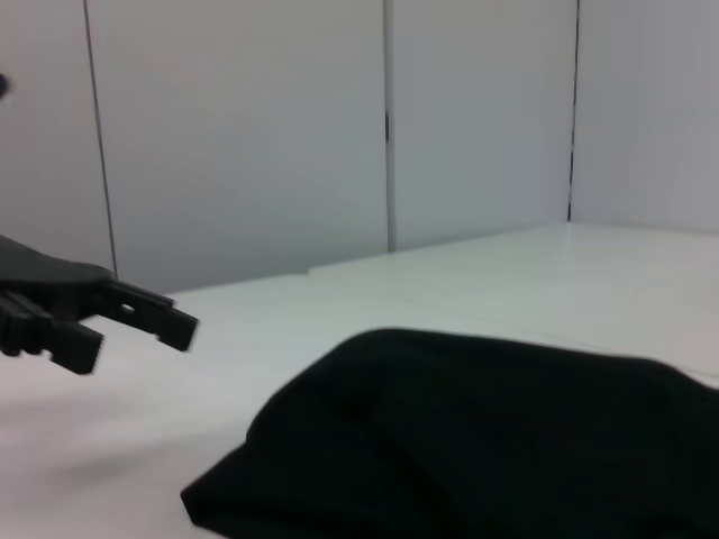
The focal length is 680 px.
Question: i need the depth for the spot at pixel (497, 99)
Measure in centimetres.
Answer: About 112.3cm.

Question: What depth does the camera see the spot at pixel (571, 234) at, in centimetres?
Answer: Roughly 115.4cm.

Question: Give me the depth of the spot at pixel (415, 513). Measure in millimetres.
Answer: 325mm.

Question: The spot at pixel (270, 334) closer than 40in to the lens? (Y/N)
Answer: Y

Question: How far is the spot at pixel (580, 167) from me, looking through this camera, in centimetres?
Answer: Its depth is about 122.0cm.

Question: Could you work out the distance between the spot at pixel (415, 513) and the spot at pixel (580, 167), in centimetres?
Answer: Straight line: 101.0cm.

